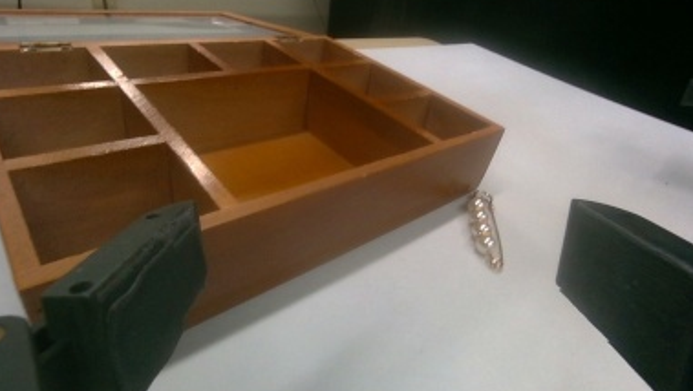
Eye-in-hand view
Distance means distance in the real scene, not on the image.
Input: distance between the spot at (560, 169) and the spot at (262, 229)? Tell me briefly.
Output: Close to 11.6 in.
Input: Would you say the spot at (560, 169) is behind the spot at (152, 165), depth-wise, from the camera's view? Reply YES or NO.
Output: YES
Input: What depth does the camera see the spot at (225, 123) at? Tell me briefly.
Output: Maybe 10.2 in.
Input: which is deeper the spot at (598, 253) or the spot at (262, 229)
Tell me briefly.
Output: It would be the spot at (262, 229).
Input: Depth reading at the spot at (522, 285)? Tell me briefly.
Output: It's roughly 8.5 in from the lens.
